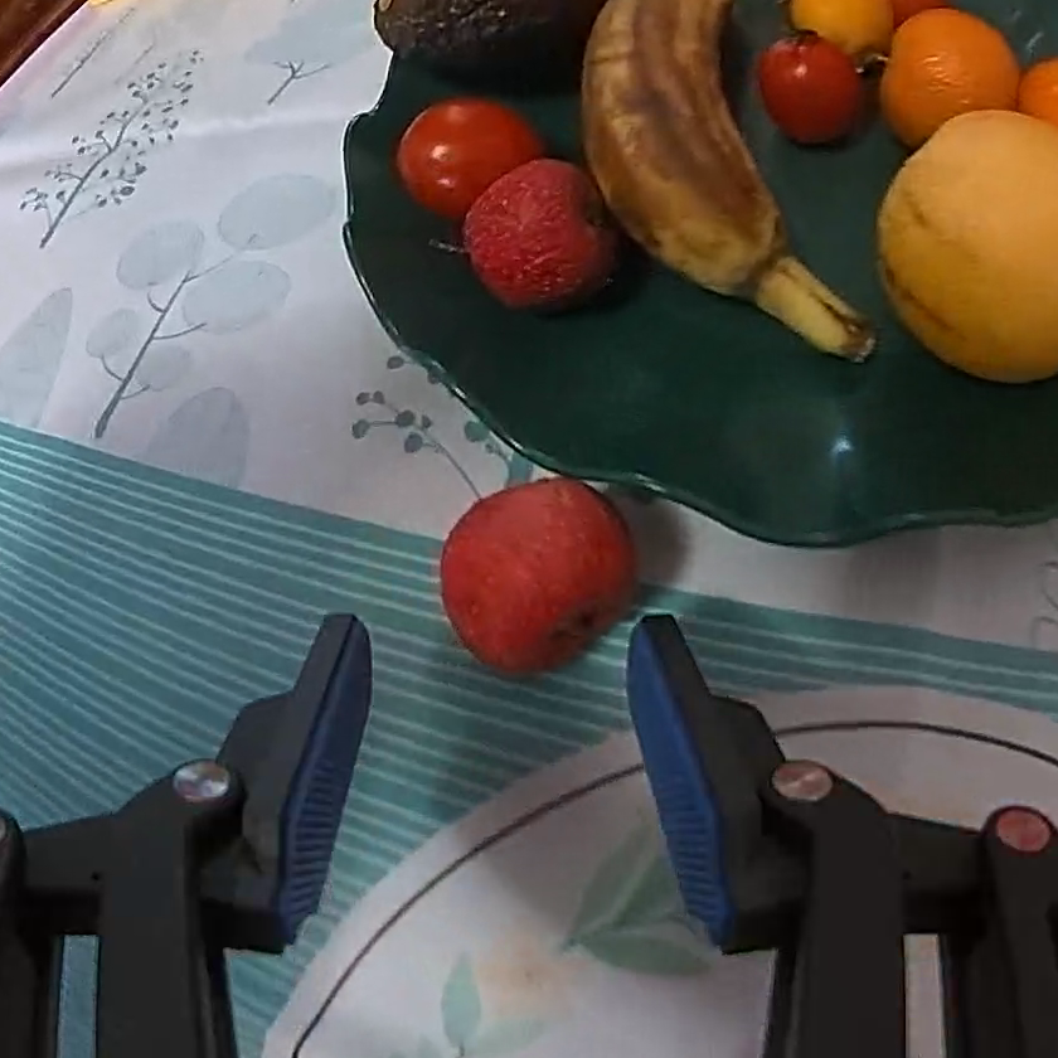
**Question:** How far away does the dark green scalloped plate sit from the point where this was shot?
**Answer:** 155 millimetres

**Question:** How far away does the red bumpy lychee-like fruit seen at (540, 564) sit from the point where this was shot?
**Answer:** 120 millimetres

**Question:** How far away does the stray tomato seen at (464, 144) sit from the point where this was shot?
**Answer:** 173 millimetres

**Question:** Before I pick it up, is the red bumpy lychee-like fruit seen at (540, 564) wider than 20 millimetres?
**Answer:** yes

